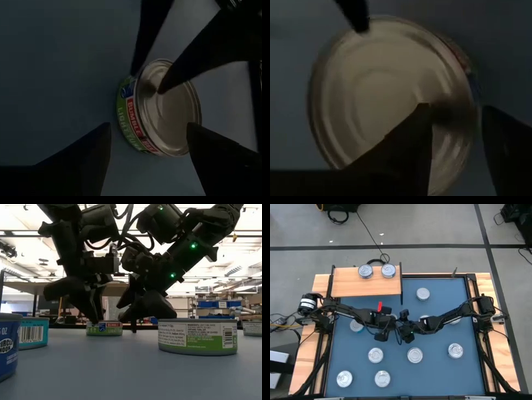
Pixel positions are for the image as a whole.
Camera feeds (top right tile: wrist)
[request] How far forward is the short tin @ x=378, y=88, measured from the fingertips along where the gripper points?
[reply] 1.5 centimeters.
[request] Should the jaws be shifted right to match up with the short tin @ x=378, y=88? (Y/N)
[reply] N.
